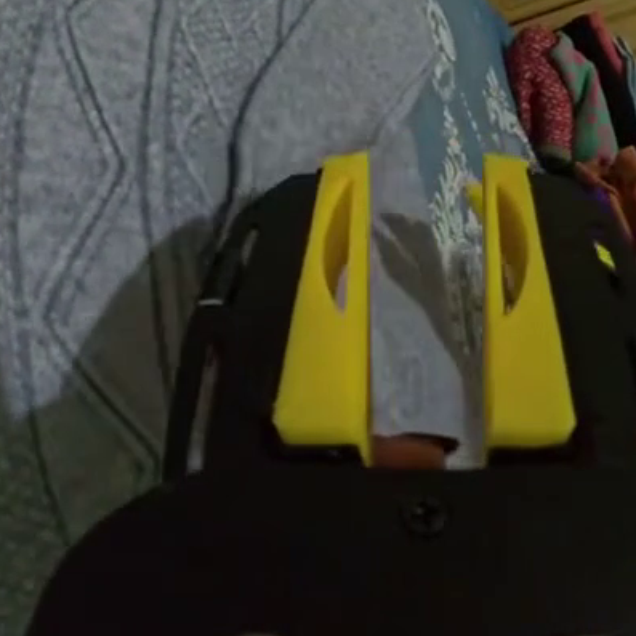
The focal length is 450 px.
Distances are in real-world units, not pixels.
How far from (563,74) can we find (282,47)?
3.896ft

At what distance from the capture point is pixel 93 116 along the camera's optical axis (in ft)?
0.693

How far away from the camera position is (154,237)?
246 mm

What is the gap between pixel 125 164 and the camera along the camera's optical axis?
229 millimetres

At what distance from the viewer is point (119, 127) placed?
223 millimetres

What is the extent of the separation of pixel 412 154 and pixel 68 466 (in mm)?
473

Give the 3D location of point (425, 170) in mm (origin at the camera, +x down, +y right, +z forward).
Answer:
(-194, 141, 566)

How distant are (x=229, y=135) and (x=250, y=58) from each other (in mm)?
72

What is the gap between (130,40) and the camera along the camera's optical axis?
0.726ft

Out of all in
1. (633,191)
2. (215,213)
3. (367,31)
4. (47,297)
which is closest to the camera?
(47,297)

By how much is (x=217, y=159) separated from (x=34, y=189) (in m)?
0.122

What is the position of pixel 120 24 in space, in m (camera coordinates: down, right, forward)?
(-0.156, -0.125, 0.215)

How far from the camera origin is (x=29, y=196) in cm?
19.0

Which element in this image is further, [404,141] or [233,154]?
[404,141]

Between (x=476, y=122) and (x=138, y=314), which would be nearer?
(x=138, y=314)

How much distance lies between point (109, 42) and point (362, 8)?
34.3 centimetres

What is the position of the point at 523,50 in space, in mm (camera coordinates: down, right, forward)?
(-818, 629, 1124)

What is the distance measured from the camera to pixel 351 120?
1.342ft

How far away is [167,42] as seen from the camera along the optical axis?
24.1 centimetres

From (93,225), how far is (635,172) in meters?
0.858

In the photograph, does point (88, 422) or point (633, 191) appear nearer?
point (88, 422)

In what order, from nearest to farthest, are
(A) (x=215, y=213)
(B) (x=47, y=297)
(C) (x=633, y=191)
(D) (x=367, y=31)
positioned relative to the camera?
(B) (x=47, y=297)
(A) (x=215, y=213)
(D) (x=367, y=31)
(C) (x=633, y=191)

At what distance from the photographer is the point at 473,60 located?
88.2 centimetres
